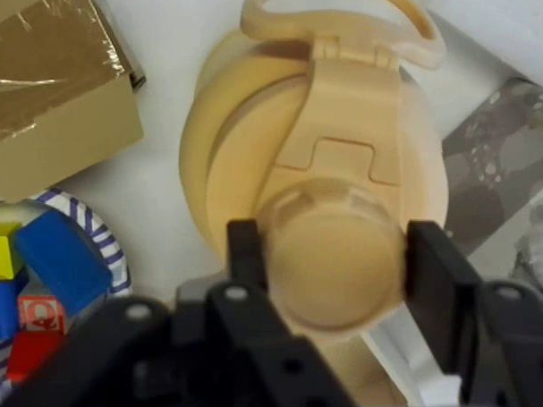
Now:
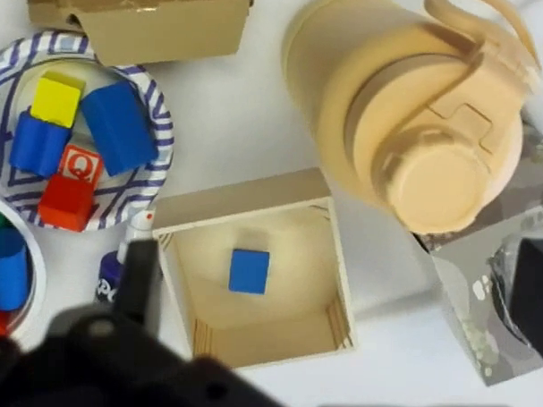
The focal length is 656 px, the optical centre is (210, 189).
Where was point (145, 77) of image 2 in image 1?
[63, 198]
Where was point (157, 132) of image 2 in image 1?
[102, 250]
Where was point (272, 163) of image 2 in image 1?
hidden
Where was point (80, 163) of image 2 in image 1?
[40, 311]
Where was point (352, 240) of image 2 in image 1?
hidden
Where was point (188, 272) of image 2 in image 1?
hidden
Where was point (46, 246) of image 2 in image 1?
hidden
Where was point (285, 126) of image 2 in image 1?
hidden
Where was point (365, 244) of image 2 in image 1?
hidden
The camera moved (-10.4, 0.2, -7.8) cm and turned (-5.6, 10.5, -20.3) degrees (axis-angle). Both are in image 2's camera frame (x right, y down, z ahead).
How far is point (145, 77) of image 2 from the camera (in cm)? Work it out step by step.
Match in image 1: (63, 198)
Lens distortion: small
With the camera's turn undone = (63, 198) rotated by (5.6, -10.5, 20.3) degrees = (-51, 56)
Shift in x = -51 - 145 = -196 px
Pixels from centre = -51 - 210 = -261 px
Depth = (focal length * move right - pixels from centre * move ahead) / shift = (656 * (-10.4) - (-261) * (-7.8)) / (-196) = (-6822.4 - 2035.8) / (-196) = -8858.2 / (-196) = 45.2 cm
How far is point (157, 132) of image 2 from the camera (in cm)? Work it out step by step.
Match in image 1: (102, 250)
Lens distortion: small
With the camera's turn undone = (102, 250) rotated by (5.6, -10.5, 20.3) degrees = (-28, 123)
Shift in x = -28 - 157 = -185 px
Pixels from centre = -28 - 210 = -238 px
Depth = (focal length * move right - pixels from centre * move ahead) / shift = (656 * (-10.4) - (-238) * (-7.8)) / (-185) = (-6822.4 - 1856.4) / (-185) = -8678.8 / (-185) = 46.9 cm
